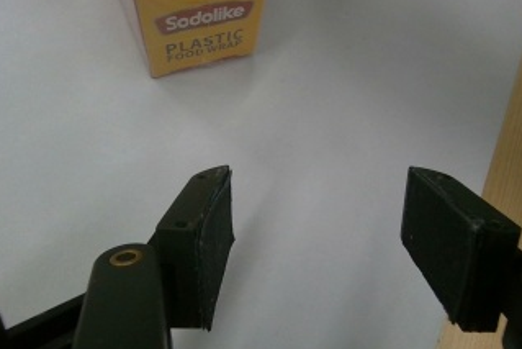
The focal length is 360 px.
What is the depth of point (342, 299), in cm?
15.7
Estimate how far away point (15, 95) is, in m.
0.152
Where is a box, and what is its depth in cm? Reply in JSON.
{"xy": [195, 27], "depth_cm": 14.9}
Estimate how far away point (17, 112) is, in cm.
15.0
